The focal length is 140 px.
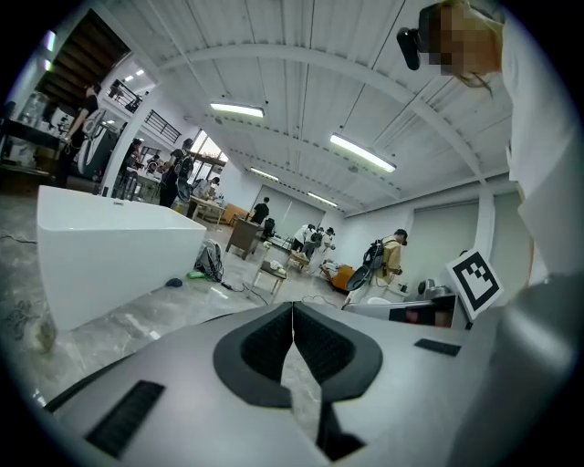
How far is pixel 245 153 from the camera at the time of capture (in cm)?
466.8

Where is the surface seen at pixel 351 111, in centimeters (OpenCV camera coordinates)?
(90.7, -182.6, 153.5)

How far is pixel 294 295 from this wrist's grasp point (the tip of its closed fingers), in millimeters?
2242

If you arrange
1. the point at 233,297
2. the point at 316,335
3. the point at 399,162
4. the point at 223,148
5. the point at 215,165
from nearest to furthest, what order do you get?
the point at 316,335
the point at 233,297
the point at 399,162
the point at 223,148
the point at 215,165

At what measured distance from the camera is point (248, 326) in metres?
0.070

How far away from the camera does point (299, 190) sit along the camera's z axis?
513.9cm

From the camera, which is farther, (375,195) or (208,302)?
(375,195)

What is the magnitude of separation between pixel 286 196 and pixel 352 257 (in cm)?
334.6

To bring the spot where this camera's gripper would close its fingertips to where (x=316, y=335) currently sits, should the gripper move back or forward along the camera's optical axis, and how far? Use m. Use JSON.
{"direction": "back", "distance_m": 0.034}

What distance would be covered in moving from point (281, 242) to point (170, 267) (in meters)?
4.593

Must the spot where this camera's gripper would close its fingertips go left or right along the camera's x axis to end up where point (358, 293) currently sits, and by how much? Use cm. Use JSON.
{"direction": "right", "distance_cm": 100.6}

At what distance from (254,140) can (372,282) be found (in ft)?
14.739

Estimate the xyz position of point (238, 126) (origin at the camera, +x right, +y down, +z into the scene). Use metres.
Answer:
(-1.285, -2.695, 2.779)

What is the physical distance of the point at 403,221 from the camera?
104.87 inches

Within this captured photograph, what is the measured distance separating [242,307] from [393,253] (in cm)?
203.4

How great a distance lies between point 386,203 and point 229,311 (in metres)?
4.268

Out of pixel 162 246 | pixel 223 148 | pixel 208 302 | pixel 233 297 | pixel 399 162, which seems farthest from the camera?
pixel 223 148

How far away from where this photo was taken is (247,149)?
4.207 metres

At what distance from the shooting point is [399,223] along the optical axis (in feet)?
9.143

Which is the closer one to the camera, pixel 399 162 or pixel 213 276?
pixel 213 276

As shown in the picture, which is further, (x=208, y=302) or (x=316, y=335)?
(x=208, y=302)

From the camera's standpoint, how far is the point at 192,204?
3.390 m

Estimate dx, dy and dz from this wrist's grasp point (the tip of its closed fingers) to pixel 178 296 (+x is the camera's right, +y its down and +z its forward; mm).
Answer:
(-1007, 503, 857)

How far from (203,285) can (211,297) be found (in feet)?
0.739

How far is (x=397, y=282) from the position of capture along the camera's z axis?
2100 millimetres

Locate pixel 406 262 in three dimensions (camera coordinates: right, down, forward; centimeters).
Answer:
(238.0, 56.7, 231.1)

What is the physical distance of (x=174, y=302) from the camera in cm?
88.6
